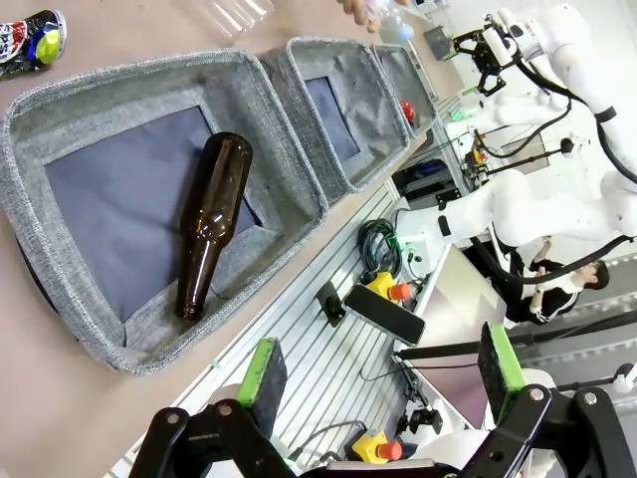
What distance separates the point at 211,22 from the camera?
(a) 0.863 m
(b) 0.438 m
(b) 0.438 m
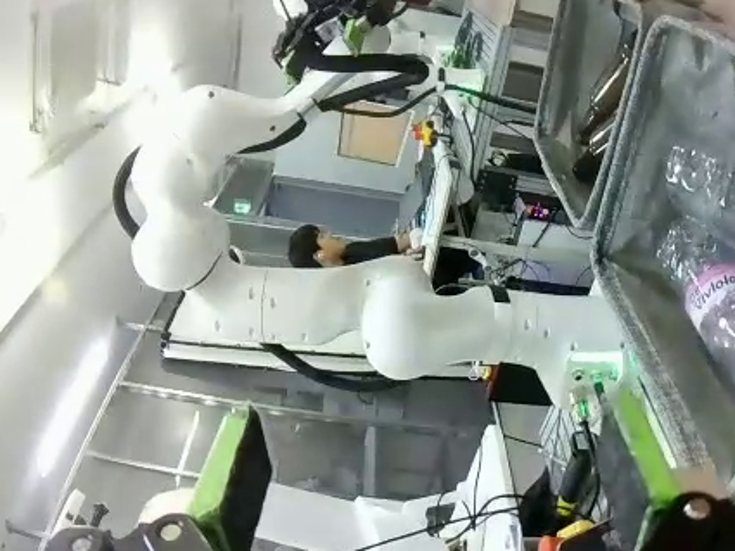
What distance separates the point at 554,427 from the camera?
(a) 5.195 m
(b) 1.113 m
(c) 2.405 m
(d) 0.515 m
(b) 1.113 m
